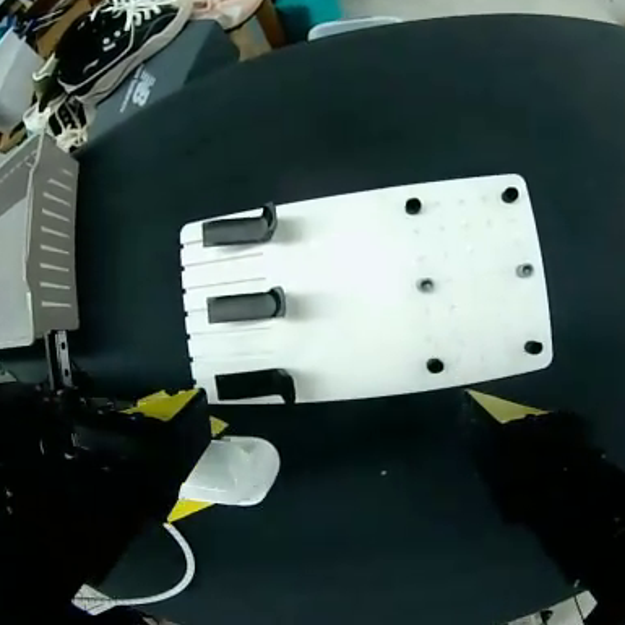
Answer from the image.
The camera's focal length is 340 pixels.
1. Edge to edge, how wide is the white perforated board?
15.6 cm
